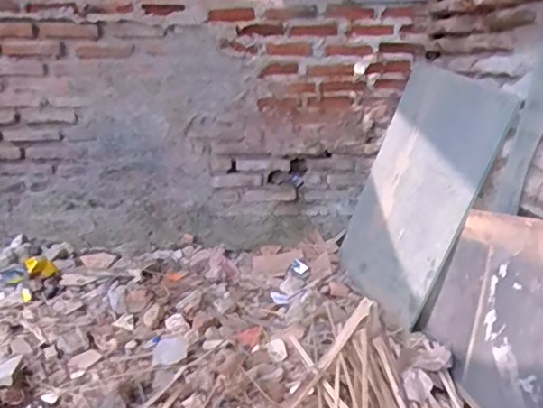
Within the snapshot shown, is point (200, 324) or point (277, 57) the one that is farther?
point (277, 57)

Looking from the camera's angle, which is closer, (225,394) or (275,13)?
(225,394)

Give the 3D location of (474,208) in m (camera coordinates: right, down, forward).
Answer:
(0.531, 0.011, 1.468)

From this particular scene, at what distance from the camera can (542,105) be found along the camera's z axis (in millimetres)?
1345

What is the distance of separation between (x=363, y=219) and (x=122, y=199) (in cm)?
91.9

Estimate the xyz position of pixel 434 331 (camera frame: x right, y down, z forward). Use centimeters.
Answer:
(43.2, 33.8, 149.1)

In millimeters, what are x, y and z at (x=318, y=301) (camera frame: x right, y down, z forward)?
(150, 310, 1784)

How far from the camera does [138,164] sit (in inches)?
84.69

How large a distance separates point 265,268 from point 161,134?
636 millimetres

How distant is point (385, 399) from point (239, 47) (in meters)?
1.365

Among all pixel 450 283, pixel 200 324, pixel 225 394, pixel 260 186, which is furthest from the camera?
pixel 260 186

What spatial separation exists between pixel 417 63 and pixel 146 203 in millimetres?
1134

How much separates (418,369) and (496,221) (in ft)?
1.270

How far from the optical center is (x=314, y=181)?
220.6 cm

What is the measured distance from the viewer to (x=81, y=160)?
2120mm

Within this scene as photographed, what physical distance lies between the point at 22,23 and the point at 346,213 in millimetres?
1401

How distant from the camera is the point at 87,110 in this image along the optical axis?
2.103 m

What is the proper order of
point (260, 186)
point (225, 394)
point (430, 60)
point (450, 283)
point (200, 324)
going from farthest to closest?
1. point (260, 186)
2. point (430, 60)
3. point (200, 324)
4. point (450, 283)
5. point (225, 394)

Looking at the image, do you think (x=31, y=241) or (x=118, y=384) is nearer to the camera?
(x=118, y=384)

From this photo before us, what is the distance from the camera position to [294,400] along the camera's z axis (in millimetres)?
1231

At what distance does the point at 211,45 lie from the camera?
6.820 feet

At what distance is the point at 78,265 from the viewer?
79.66 inches

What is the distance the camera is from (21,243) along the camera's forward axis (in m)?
2.107
